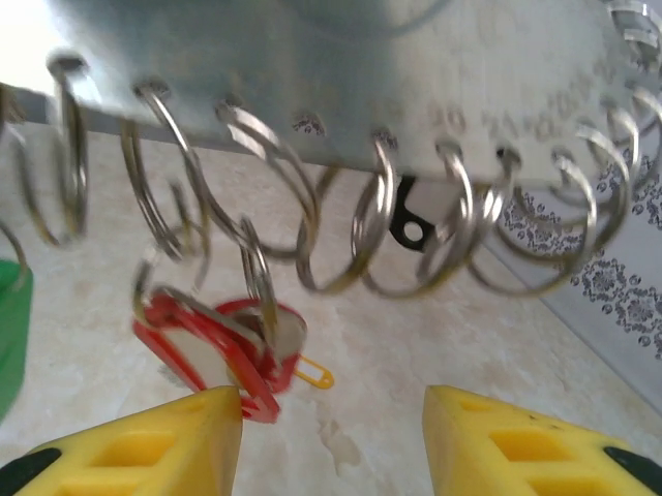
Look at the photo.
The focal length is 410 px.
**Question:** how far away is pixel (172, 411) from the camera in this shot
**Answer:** around 7.7 centimetres

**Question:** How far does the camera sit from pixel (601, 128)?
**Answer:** around 6.6 centimetres

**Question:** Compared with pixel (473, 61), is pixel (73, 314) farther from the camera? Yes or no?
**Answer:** yes

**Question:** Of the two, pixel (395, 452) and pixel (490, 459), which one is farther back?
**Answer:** pixel (395, 452)

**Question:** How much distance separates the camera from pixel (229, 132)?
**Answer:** around 4.7 centimetres

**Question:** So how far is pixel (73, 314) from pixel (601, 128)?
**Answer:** around 37.3 centimetres

